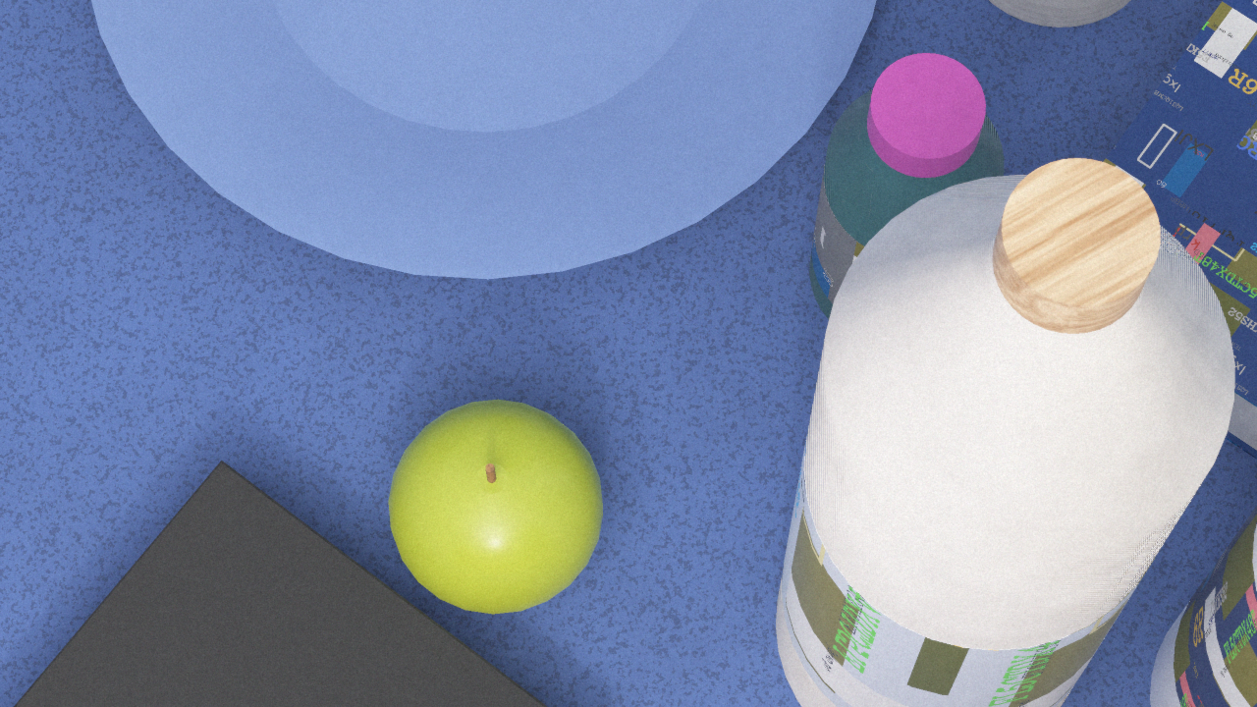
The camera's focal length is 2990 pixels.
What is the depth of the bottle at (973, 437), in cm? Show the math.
Actual size ≈ 8.6 cm
Edges: (812, 408), (1203, 479)
Size in the image = sqrt((1203 - 812)^2 + (479 - 408)^2) = 397 px
Depth = focal length * actual size / size in the image = 2990 * 8.6 / 397 = 64.8 cm
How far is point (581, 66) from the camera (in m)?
0.912
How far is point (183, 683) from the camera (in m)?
0.825
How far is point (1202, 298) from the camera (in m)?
0.629
